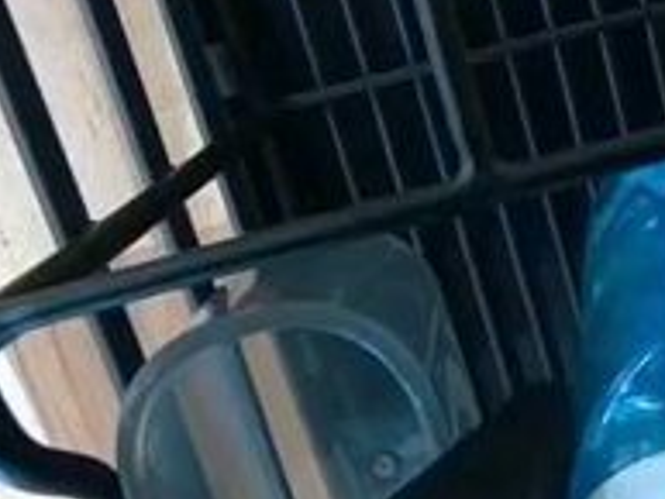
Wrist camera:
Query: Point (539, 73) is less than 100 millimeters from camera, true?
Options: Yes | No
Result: No
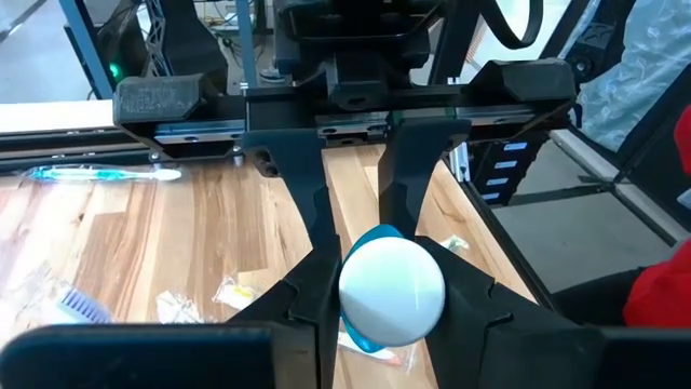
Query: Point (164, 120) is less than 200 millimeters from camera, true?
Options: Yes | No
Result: Yes
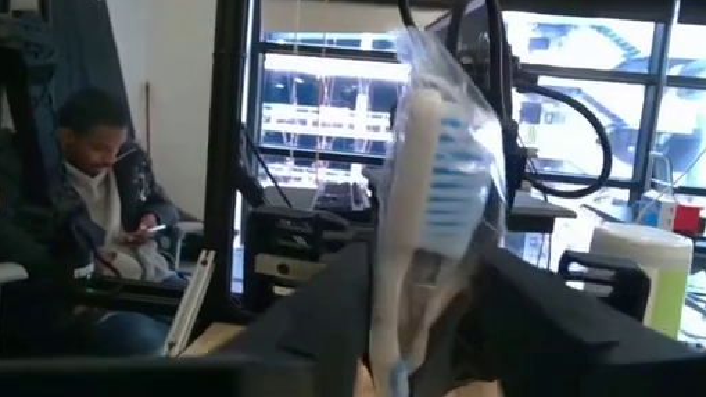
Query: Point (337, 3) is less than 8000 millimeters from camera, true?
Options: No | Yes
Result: Yes
